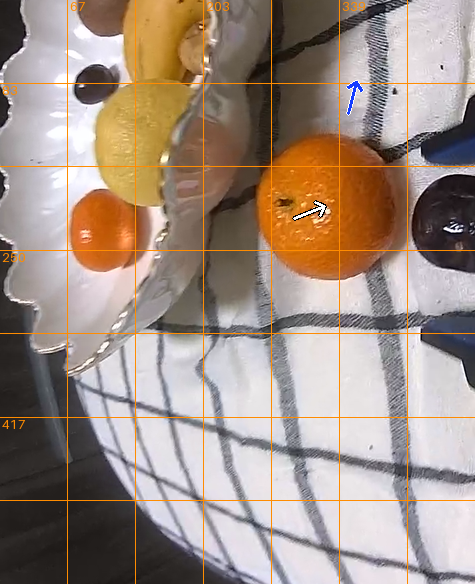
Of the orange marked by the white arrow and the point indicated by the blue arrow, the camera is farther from the point indicated by the blue arrow.
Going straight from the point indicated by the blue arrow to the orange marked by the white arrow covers 6.0 cm.
